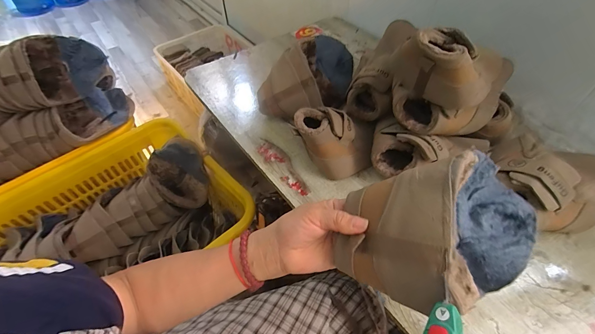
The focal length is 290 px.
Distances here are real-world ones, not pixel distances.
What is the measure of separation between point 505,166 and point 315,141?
349 millimetres

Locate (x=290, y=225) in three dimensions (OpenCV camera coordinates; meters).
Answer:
(-0.008, 0.062, 0.311)

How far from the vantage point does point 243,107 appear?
744mm

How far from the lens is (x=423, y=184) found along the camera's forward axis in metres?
0.281

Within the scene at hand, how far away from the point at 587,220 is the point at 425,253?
46.0cm

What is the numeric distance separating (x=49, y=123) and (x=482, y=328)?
115.1 centimetres

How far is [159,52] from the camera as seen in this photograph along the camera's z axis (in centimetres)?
174.5

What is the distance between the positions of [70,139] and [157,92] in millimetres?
936

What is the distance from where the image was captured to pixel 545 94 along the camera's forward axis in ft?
2.256

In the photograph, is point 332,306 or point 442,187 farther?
point 332,306

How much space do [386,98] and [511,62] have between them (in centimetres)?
24.7

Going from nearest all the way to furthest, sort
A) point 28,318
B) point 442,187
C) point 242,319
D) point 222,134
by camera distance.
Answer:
point 28,318 → point 442,187 → point 242,319 → point 222,134

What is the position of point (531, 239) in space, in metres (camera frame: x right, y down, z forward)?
(0.286, 0.089, 0.359)

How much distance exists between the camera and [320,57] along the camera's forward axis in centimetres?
73.2

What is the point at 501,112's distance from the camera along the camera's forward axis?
1.928ft

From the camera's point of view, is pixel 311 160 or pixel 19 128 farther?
pixel 19 128

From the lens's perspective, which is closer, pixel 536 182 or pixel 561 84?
pixel 536 182

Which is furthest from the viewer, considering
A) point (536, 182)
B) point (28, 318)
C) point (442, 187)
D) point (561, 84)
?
point (561, 84)

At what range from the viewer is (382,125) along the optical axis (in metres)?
0.625

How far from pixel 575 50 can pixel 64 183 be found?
4.333ft

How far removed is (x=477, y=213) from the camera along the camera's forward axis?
37.7 cm

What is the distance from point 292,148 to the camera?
2.173 feet

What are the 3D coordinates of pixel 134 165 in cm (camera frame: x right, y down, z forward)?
(-54.3, -0.4, 97.8)
